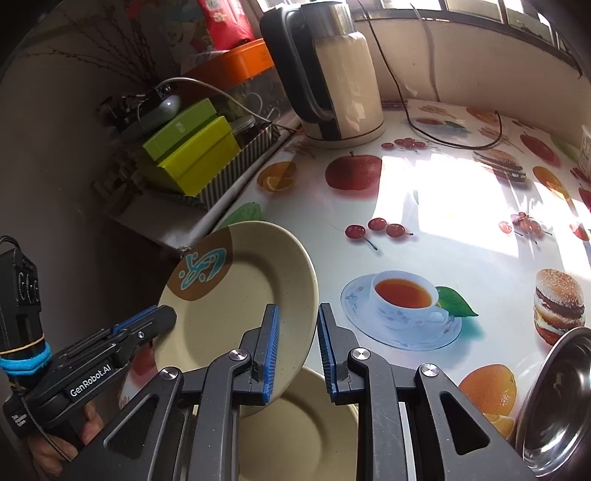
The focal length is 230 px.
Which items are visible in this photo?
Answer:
The photo shows a kettle, plates, a shiny metal bowl-like item, green and yellow boxes, an orange container, a cable, black gripper jaws and a table with a food-patterned surface.
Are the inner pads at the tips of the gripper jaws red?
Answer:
No, they are blue.
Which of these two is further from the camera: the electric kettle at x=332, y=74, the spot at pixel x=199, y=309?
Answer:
electric kettle at x=332, y=74
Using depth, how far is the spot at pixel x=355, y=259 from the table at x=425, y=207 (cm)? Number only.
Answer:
10.0
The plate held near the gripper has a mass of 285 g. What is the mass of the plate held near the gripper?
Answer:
285 g.
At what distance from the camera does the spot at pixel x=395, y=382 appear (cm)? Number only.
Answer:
6.7
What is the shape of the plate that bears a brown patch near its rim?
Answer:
Round.
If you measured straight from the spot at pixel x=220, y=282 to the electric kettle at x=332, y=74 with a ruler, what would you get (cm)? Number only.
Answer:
28.5
